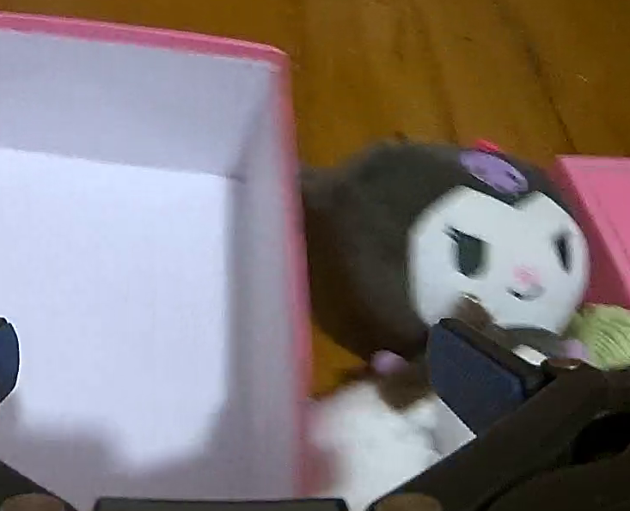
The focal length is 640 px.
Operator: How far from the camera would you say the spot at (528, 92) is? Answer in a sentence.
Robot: Relative to the camera, the spot at (528, 92) sits at a depth of 23.1 in.
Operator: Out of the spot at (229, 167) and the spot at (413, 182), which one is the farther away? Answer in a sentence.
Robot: When the spot at (229, 167) and the spot at (413, 182) are compared by camera distance, the farther is the spot at (229, 167).
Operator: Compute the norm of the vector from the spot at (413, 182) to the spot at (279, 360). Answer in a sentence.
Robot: The 3D distance between the spot at (413, 182) and the spot at (279, 360) comes to 4.5 in.
